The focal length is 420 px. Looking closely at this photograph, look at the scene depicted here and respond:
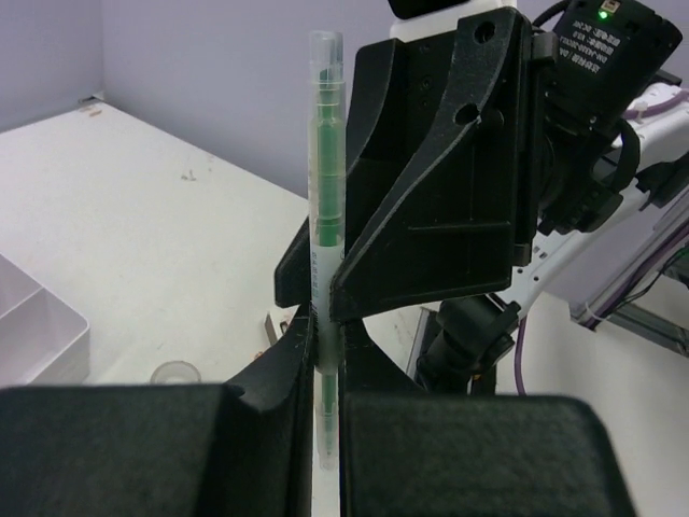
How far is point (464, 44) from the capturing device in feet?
0.478

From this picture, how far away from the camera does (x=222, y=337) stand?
49.6cm

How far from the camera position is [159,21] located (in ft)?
2.383

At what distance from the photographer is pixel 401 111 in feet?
0.580

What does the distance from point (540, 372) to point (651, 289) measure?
21.32 inches

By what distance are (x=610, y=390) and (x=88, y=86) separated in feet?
3.503

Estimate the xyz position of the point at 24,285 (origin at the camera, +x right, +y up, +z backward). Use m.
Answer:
(-0.289, -0.022, -0.366)

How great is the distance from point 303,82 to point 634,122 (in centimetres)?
52.0

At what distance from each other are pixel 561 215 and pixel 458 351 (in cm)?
26.5

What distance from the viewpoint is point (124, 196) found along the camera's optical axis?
620 mm

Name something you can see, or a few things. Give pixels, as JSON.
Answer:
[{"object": "thin clear green-inked pen", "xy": [326, 194]}]

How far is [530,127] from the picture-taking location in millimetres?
159

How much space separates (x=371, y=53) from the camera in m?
0.179

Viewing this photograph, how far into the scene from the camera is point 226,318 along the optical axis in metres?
0.519

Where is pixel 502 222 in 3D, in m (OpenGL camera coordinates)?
(0.055, 0.014, -0.151)

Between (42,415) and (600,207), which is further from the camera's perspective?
(600,207)

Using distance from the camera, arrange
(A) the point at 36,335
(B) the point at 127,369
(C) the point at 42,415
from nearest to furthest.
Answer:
(C) the point at 42,415
(A) the point at 36,335
(B) the point at 127,369

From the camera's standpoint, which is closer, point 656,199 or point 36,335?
point 36,335
